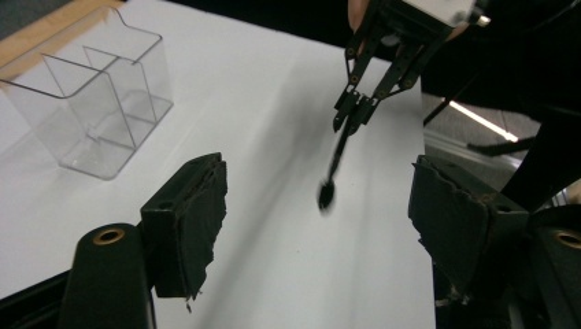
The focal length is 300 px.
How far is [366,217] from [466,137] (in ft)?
4.47

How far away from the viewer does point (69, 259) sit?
0.24 meters

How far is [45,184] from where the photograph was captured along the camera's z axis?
27.4cm

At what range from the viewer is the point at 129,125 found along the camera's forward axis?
0.939ft

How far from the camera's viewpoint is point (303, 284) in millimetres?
254

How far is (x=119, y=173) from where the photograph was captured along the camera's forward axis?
0.961ft

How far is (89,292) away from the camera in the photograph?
1.98 inches

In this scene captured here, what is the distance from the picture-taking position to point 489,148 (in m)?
1.40

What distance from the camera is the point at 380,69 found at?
0.48 meters

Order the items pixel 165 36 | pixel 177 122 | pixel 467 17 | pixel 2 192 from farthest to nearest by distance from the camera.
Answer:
1. pixel 165 36
2. pixel 177 122
3. pixel 2 192
4. pixel 467 17

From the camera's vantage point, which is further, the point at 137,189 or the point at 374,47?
the point at 137,189

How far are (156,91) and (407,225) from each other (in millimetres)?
299

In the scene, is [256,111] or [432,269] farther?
[256,111]

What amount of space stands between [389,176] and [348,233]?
0.10 m

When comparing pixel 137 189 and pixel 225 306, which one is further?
pixel 137 189

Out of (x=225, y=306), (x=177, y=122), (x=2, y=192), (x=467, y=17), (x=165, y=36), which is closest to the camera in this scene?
(x=467, y=17)

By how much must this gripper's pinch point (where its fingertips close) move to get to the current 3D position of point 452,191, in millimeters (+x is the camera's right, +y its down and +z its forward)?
(33, 0, -35)

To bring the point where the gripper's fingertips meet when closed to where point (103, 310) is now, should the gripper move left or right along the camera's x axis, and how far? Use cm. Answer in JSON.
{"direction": "left", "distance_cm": 3.9}

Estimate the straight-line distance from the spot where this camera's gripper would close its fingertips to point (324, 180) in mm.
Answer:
214

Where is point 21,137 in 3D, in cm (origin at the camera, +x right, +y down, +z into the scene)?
(-27.5, -2.8, 30.1)

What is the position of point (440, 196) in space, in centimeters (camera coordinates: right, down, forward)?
(4.2, 0.9, 8.3)

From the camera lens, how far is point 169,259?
2.72 inches

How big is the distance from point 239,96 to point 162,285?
1.115 feet

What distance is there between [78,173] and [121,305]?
29.8 centimetres

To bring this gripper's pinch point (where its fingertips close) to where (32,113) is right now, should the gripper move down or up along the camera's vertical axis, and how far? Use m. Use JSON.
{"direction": "up", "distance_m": 0.048}

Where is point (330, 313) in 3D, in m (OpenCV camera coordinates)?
(0.033, 0.122, 0.243)

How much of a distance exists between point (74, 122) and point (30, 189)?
9.9 cm
